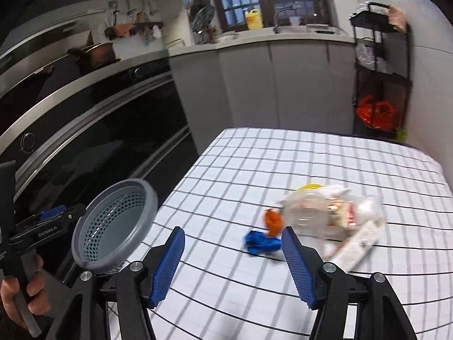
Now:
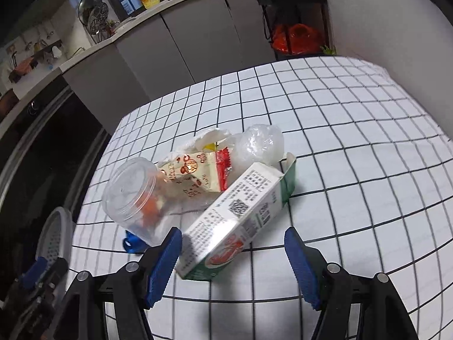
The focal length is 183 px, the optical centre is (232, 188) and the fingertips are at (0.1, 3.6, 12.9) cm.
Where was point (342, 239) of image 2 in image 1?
[392, 277]
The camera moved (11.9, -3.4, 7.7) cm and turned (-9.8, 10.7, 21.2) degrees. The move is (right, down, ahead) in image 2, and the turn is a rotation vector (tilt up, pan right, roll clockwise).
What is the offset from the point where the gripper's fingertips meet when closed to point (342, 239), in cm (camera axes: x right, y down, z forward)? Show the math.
Same point in image 1: (392, 277)
Lens distortion: too large to triangulate
Depth ≈ 13.4 cm
Right of the camera ≈ 9.6 cm
Down from the camera ≈ 4.4 cm
Offset = (right, down, depth) - fingertips = (9.6, 4.4, 13.4) - (0.1, 3.6, 12.9) = (9.5, 0.8, 0.5) cm
Would the fingertips close on that exact spot? no
